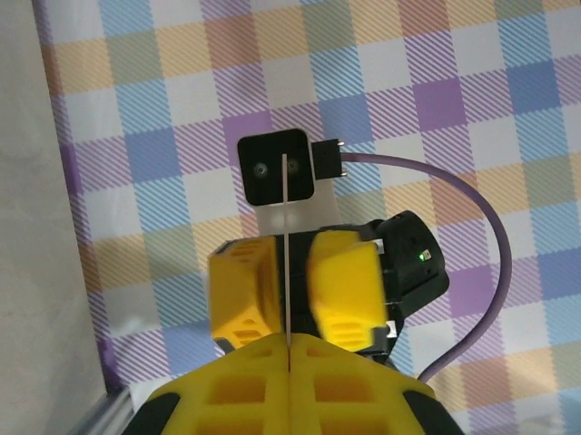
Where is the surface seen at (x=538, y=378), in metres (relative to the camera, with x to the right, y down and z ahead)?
(0.493, 0.311, 0.686)

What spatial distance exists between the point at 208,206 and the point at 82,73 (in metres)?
0.323

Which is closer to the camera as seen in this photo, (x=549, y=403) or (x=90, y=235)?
(x=90, y=235)

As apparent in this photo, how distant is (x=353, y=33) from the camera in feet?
2.135

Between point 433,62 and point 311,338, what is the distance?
28.03 inches

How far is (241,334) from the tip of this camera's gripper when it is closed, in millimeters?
47

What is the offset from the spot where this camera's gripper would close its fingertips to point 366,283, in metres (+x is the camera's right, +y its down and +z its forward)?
(0.029, -0.011, 0.040)

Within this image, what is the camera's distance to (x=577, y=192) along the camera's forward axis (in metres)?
0.683

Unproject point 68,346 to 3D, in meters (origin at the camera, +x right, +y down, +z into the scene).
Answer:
(-0.299, 0.177, 0.487)

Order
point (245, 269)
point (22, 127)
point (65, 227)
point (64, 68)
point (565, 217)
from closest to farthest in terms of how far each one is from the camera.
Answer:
point (245, 269), point (22, 127), point (65, 227), point (64, 68), point (565, 217)

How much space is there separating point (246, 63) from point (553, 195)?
0.634 m

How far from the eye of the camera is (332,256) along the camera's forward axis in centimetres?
13.1

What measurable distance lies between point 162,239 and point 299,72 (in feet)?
1.283

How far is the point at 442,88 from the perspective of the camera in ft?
2.173

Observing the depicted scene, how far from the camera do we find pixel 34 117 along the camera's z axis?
50.4 centimetres

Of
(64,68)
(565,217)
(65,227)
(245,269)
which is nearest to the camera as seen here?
(245,269)

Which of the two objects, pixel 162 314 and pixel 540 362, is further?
pixel 540 362

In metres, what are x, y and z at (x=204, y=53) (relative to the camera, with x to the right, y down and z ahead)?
(-0.145, -0.297, 0.638)

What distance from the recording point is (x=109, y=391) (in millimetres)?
611

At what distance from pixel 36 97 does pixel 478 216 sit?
76.8 cm

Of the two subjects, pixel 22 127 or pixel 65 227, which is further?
pixel 65 227

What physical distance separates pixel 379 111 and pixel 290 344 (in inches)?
25.26

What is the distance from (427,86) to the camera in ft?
2.167

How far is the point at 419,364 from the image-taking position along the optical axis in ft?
2.195

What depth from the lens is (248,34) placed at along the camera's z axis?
641 mm

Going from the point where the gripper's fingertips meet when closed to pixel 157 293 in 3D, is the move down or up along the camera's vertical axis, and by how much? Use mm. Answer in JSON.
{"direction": "down", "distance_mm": 99}

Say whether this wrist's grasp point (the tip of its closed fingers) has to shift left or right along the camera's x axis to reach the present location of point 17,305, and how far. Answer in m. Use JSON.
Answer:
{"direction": "left", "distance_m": 0.311}
